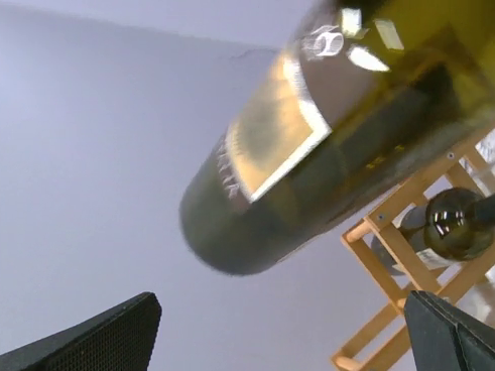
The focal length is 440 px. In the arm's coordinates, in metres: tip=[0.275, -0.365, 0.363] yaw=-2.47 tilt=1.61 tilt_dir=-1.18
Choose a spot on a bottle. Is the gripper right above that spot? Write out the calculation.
Bottle: pixel (446, 227)
Spot straight below the gripper: right of the picture
Gap right in the picture ≈ -0.094 m
Gap up in the picture ≈ 0.242 m
Picture right, in the arm's axes = (cos(yaw), sin(yaw)) = (cos(-2.47), sin(-2.47)) = (-0.783, -0.622)
Picture up, in the arm's axes = (-sin(yaw), cos(yaw)) = (0.622, -0.783)
Move = gap right · picture right + gap up · picture up = -0.094 · (-0.783, -0.622) + 0.242 · (0.622, -0.783) = (0.224, -0.131) m
New position = tip + move = (0.275, -0.365) + (0.224, -0.131) = (0.499, -0.496) m
Distance to move = √(0.224² + (-0.131)²) = 0.259 m
Lined up (within 0.02 m)? 0.259 ≥ 0.02, so no
